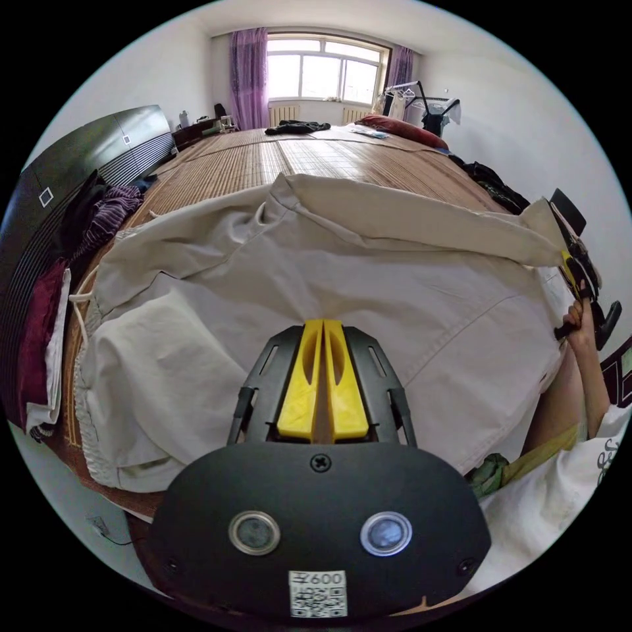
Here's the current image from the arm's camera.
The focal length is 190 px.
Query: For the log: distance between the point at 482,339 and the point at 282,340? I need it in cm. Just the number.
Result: 25.8
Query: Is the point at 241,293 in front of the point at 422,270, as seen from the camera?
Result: Yes.
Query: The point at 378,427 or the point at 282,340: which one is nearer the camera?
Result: point at 378,427
